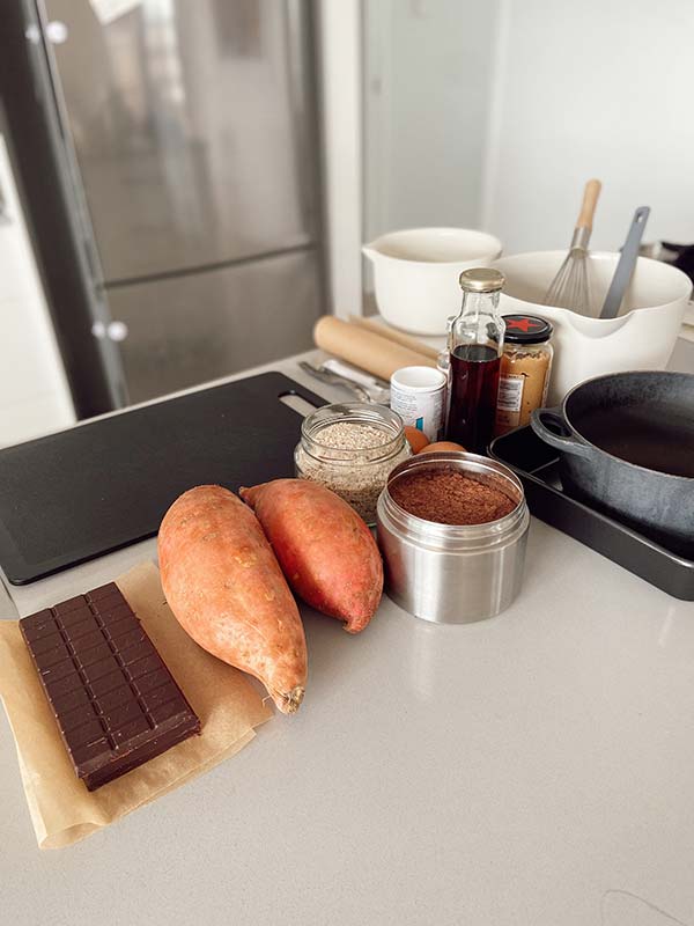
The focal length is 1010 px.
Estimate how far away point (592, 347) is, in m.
1.01
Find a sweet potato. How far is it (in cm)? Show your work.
Position in the image: (233, 592)
Opposite edges: (182, 497), (297, 707)
Size in pixels = √((297 - 182)² + (707 - 497)²) = 239 px
Physical size ≈ 18.6 cm
Depth = focal length · physical size / size in pixels = 1010 · 18.6 / 239 = 78.6 cm
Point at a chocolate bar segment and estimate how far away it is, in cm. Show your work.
Position in the image: (105, 684)
Opposite edges: (66, 601), (142, 763)
Size in pixels = √((142 - 66)² + (763 - 601)²) = 179 px
Physical size ≈ 13.4 cm
Depth = focal length · physical size / size in pixels = 1010 · 13.4 / 179 = 75.6 cm
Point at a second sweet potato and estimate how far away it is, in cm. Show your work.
Position in the image: (320, 548)
Opposite edges: (271, 483), (373, 616)
Size in pixels = √((373 - 271)² + (616 - 483)²) = 168 px
Physical size ≈ 13.6 cm
Depth = focal length · physical size / size in pixels = 1010 · 13.6 / 168 = 81.8 cm
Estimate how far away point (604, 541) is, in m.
0.90
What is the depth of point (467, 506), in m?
0.86
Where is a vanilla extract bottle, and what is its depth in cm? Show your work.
Position in the image: (475, 360)
Opposite edges: (471, 450), (482, 267)
Size in pixels = √((482 - 471)² + (450 - 267)²) = 183 px
Physical size ≈ 17.7 cm
Depth = focal length · physical size / size in pixels = 1010 · 17.7 / 183 = 97.7 cm
